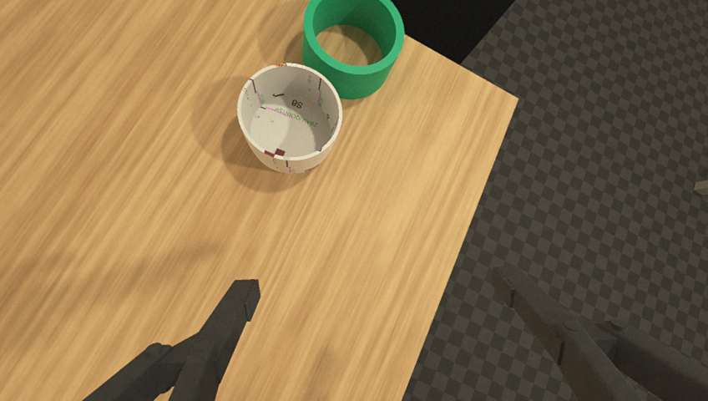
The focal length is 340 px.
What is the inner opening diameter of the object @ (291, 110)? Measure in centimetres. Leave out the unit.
7.9
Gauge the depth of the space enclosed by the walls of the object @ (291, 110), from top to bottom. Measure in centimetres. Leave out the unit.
4.7
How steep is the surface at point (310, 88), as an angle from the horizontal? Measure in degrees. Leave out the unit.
88
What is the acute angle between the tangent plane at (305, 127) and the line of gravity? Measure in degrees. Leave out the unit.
90
